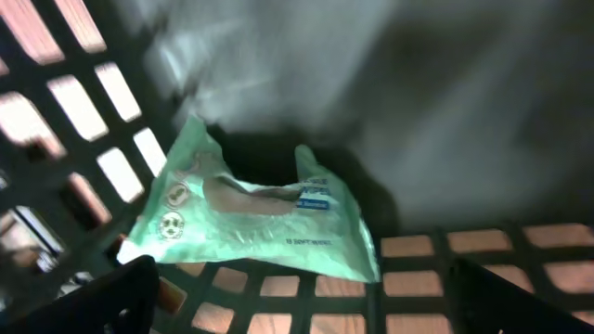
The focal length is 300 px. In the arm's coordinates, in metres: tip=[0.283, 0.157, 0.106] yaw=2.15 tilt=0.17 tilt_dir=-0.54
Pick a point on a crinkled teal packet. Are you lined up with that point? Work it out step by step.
Crinkled teal packet: pixel (217, 218)
Spot straight below the gripper: (322, 150)
Gap right in the picture ≈ -0.045 m
Gap up in the picture ≈ -0.018 m
Picture right, in the arm's axes = (cos(yaw), sin(yaw)) = (cos(2.15), sin(2.15)) = (-0.547, 0.837)
Picture up, in the arm's axes = (-sin(yaw), cos(yaw)) = (-0.837, -0.547)
Move = gap right × picture right + gap up × picture up = -0.045 × (-0.547, 0.837) + (-0.018) × (-0.837, -0.547) = (0.040, -0.028) m
New position = tip + move = (0.283, 0.157) + (0.040, -0.028) = (0.323, 0.129) m
Length of the move = √(0.040² + (-0.028)²) = 0.049 m
Lined up (within 0.02 m)? 0.049 ≥ 0.02, so no
